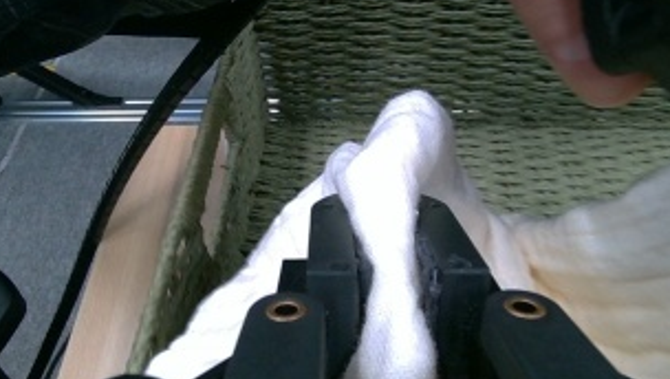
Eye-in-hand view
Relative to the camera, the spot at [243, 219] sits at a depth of 31.0 centimeters.
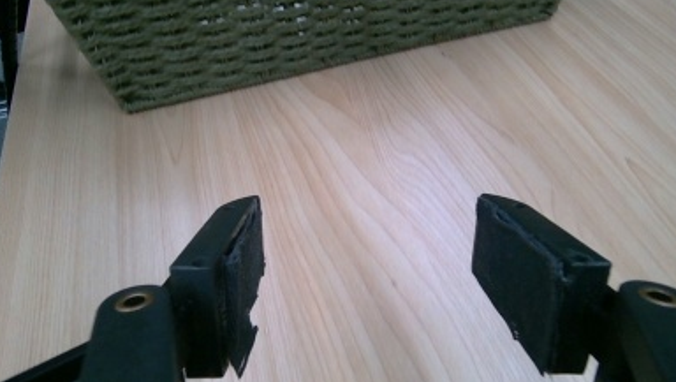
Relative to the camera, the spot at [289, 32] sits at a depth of 28.6 centimeters.
